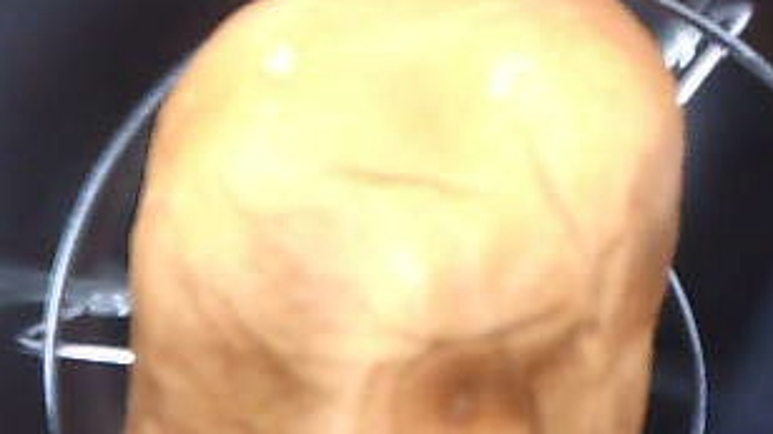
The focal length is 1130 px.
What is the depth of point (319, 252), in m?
0.076
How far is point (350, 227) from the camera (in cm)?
7.7
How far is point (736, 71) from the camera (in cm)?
14.2
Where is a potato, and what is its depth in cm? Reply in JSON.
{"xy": [397, 402], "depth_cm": 7.7}
